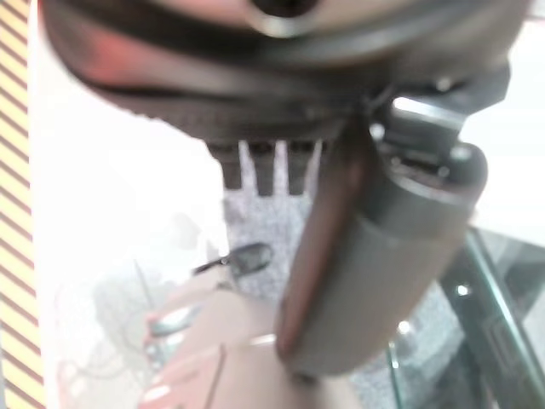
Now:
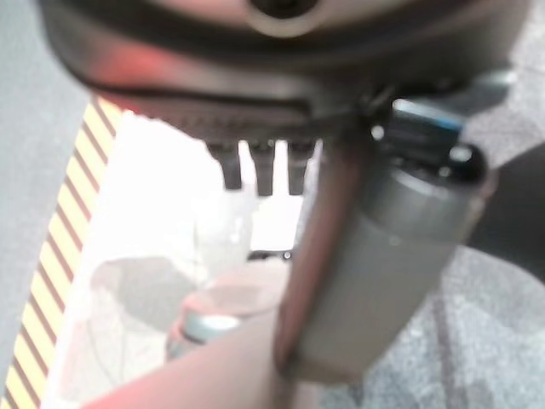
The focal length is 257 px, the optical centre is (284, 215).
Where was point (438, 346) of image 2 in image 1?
hidden
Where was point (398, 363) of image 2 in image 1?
hidden
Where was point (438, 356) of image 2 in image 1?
hidden
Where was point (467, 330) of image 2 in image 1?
hidden
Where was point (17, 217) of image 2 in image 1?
out of view
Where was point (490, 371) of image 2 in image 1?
hidden
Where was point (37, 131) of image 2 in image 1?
out of view
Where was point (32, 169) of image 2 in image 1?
out of view
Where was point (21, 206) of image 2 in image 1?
out of view
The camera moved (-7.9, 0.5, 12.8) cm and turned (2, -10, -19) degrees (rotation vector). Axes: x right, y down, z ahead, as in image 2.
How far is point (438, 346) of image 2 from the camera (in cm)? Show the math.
Match in image 1: hidden, so can't triangulate
Estimated depth: about 51.0 cm
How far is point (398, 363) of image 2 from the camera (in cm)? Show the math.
Match in image 1: hidden, so can't triangulate
Estimated depth: about 50.3 cm
